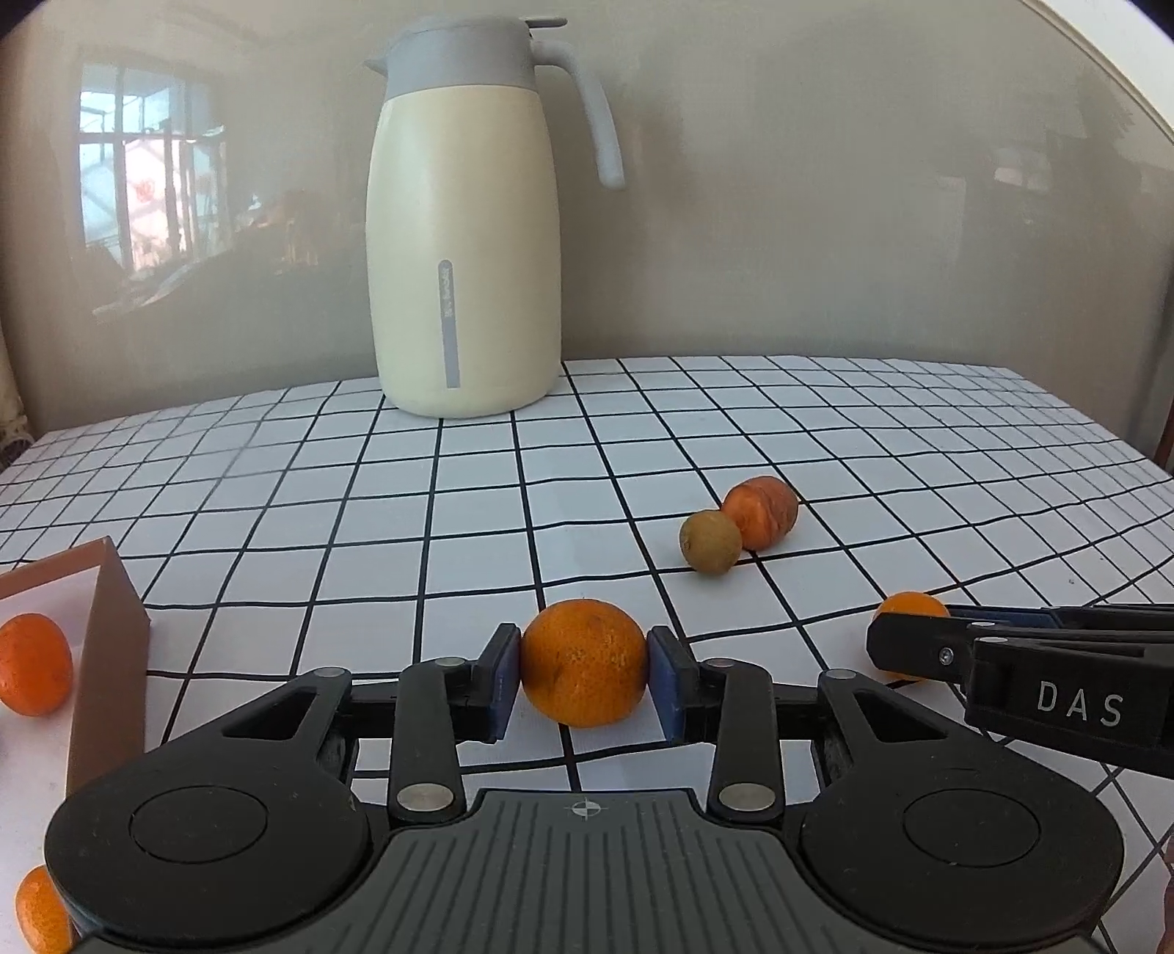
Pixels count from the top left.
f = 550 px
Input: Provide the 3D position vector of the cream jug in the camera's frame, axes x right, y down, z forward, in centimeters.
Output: (-7.0, -15.3, 28.5)
